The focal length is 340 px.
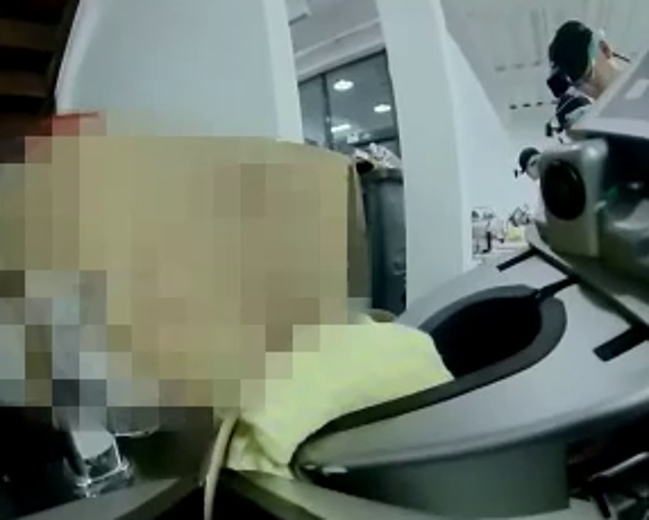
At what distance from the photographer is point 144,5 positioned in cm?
101.4

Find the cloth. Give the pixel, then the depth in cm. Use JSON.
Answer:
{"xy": [357, 387], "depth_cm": 9.5}

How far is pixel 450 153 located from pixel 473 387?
58.09 inches

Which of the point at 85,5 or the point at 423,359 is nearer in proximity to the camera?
the point at 423,359

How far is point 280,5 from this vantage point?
82.6cm

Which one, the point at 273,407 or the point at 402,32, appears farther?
the point at 402,32

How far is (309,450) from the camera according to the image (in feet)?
0.293

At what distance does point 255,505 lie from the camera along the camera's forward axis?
73 mm

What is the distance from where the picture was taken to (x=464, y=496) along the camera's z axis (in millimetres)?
73

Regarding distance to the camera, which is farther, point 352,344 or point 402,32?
point 402,32

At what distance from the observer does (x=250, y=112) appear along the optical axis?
84.6 centimetres

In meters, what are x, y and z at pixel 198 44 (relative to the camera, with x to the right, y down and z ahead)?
(-0.333, -0.661, 0.905)

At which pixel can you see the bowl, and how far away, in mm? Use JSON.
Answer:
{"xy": [209, 500], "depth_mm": 82}

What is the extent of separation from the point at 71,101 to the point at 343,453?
2.115m

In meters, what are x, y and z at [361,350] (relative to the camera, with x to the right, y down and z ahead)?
(0.011, 0.026, 0.100)

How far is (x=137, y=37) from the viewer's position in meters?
1.062

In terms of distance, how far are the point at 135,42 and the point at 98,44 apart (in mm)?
365

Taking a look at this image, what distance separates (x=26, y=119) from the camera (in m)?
1.321

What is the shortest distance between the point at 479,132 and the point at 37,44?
4288mm
